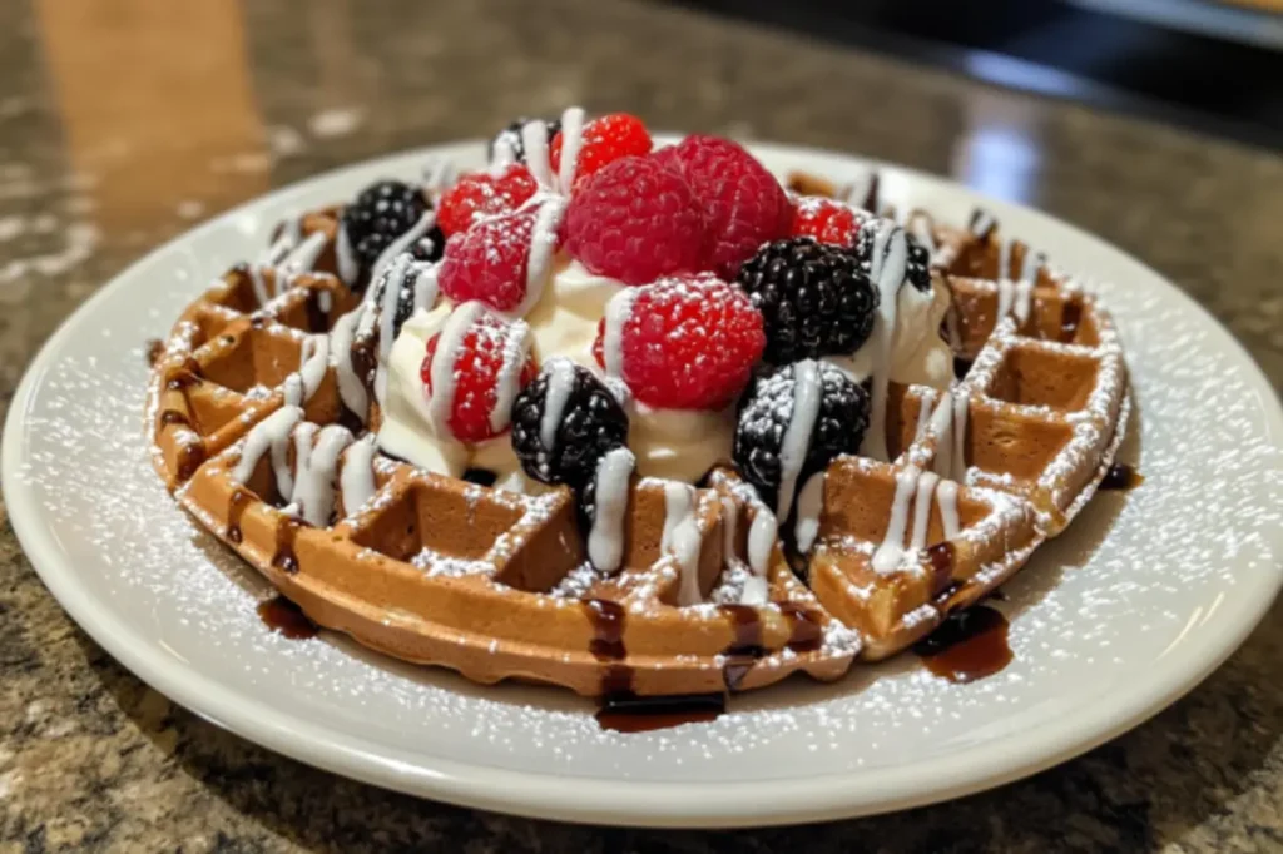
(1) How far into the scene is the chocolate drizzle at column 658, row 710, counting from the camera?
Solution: 0.309 m
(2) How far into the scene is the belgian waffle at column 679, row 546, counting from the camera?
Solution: 0.324 m
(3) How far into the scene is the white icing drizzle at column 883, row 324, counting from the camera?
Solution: 0.354 m
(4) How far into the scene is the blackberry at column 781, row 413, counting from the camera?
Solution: 0.332 m
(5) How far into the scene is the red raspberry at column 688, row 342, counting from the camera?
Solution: 0.329 m
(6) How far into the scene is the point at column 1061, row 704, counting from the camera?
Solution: 0.306 m
